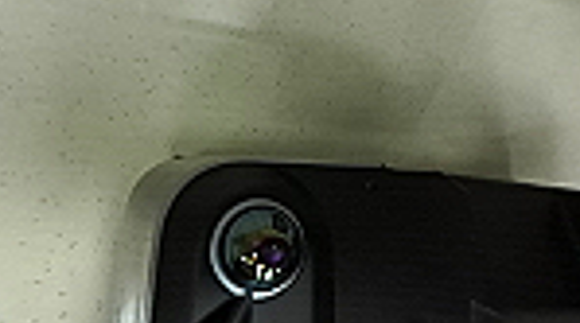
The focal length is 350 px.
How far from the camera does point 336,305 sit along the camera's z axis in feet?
0.70

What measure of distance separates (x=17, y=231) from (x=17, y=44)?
229 mm

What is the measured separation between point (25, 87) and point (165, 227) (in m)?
0.38

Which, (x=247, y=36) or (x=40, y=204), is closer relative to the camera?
(x=40, y=204)

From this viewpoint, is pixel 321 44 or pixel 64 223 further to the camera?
pixel 321 44

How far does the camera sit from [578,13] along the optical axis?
0.89 m

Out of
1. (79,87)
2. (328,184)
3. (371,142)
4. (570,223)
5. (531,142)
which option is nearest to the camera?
(328,184)

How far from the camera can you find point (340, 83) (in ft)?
1.92

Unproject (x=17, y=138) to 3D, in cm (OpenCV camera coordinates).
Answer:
(-32.3, -2.8, 43.0)

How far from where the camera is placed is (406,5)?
2.202 ft

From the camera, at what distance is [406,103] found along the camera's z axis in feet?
2.06

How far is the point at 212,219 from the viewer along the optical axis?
0.646 ft

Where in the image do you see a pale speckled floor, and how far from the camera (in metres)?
(173, 64), 0.503 metres

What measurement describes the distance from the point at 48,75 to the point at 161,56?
0.451 ft

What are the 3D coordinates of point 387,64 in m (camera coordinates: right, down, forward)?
(0.176, -0.176, 0.629)

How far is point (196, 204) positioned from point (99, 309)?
1.058 ft

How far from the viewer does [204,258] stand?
193 mm

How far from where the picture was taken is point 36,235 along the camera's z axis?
16.51 inches
